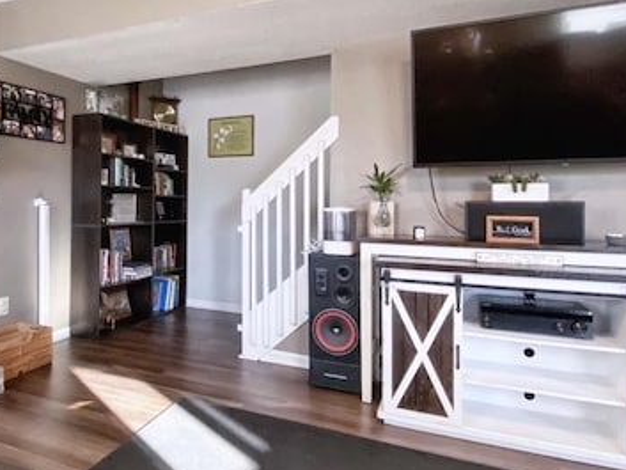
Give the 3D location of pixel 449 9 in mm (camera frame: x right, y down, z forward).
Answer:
(699, -1228, 2718)

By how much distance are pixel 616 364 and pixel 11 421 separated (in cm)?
300

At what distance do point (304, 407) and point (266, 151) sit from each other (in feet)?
8.59

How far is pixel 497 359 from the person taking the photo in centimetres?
287

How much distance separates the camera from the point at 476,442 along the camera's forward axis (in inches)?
101

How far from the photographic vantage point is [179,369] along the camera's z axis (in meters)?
3.14

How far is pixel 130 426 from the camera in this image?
92.5 inches

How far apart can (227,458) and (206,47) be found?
240 cm

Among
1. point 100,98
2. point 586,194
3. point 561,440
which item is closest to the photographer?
point 561,440

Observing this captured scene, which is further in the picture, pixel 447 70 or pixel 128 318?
pixel 128 318

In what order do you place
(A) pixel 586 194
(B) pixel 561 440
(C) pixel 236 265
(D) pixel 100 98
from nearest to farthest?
(B) pixel 561 440, (A) pixel 586 194, (D) pixel 100 98, (C) pixel 236 265

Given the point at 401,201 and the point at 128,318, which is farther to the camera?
the point at 128,318

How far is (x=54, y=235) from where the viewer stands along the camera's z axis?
3466mm

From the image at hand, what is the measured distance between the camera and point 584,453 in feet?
8.07

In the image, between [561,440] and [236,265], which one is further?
[236,265]

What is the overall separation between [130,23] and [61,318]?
238 centimetres

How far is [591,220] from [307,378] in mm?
1820

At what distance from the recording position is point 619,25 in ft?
8.07

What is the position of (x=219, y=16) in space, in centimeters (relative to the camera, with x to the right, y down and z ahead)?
(-53, -121, 252)

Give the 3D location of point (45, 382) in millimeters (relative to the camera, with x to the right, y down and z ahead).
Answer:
(-1653, 904, 2762)

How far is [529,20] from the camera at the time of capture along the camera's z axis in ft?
8.30

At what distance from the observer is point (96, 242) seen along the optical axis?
11.7 ft

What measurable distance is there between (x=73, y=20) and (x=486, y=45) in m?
2.34
